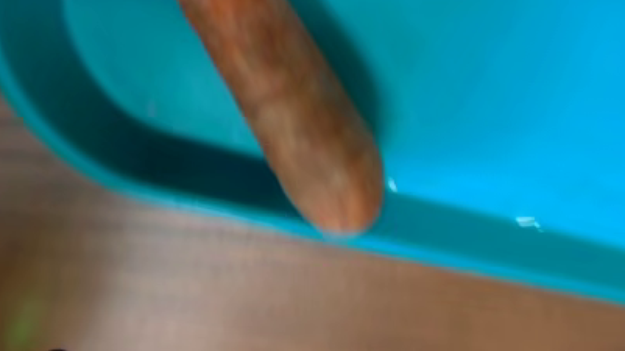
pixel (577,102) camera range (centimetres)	14.9
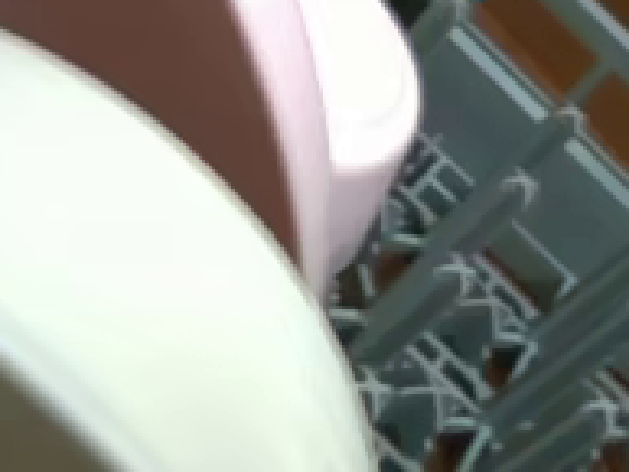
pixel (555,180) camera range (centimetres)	40.0
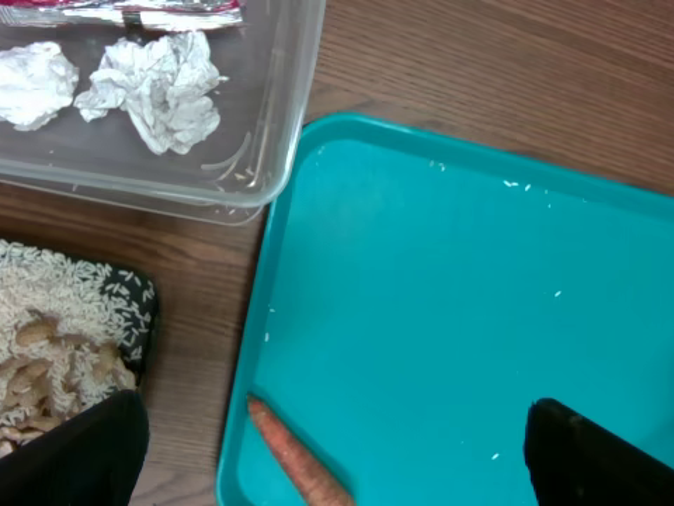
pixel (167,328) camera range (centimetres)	30.2
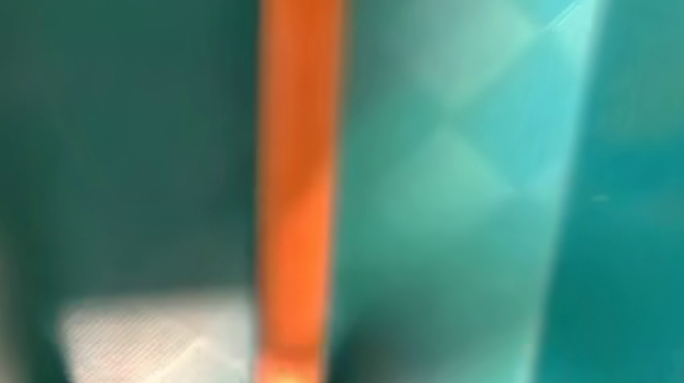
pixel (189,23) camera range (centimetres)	7.4
